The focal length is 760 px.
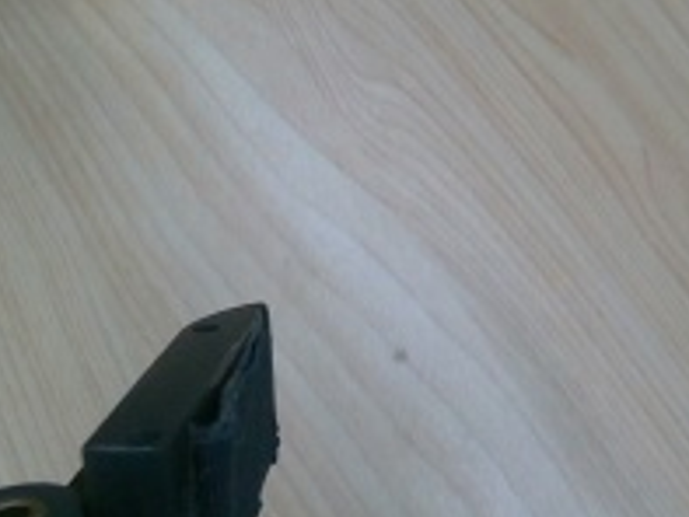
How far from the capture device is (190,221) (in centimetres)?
21.6

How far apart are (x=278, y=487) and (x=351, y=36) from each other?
0.149 m

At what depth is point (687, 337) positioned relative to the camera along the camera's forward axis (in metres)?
0.229

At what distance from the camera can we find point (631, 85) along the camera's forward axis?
0.273m

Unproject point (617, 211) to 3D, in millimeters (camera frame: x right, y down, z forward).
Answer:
(91, -16, 246)

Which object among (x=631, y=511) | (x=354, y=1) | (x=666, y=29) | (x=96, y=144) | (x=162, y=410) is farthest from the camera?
(x=666, y=29)

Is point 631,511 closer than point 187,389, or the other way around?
point 187,389

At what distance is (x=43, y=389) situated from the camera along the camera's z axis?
0.619ft

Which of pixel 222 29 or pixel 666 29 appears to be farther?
pixel 666 29

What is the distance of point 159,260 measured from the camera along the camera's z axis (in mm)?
209

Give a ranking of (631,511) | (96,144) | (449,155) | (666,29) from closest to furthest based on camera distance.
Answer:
1. (631,511)
2. (96,144)
3. (449,155)
4. (666,29)

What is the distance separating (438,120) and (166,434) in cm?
19.4

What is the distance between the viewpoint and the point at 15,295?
0.649 feet

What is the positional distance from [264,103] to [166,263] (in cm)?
6.1

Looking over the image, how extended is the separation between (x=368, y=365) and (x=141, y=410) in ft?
0.435

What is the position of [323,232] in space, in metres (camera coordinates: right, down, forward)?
(-0.005, -0.007, 0.222)

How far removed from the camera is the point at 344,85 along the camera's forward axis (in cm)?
24.7

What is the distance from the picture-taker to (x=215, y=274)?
8.26 inches

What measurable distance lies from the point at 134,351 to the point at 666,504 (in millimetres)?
150

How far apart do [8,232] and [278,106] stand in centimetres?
8.4

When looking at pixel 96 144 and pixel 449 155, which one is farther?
pixel 449 155

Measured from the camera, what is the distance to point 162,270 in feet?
0.681

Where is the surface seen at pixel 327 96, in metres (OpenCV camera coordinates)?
(-0.005, -0.051, 0.244)
